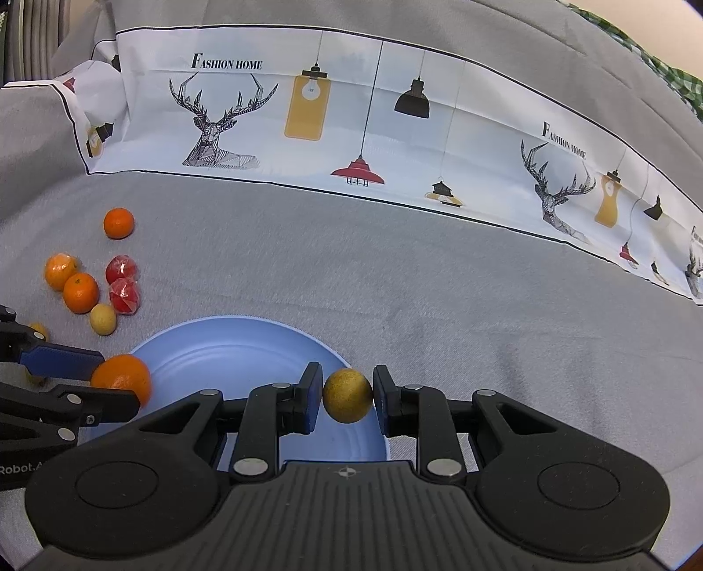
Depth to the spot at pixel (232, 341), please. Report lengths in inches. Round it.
9 inches.

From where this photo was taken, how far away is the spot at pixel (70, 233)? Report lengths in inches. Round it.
12 inches.

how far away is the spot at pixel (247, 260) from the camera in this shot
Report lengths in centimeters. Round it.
32 centimeters.

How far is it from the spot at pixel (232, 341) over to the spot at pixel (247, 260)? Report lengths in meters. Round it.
0.11 meters.

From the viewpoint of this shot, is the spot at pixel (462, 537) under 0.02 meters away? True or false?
False.

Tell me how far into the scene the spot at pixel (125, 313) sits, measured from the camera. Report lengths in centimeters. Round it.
24 centimeters.

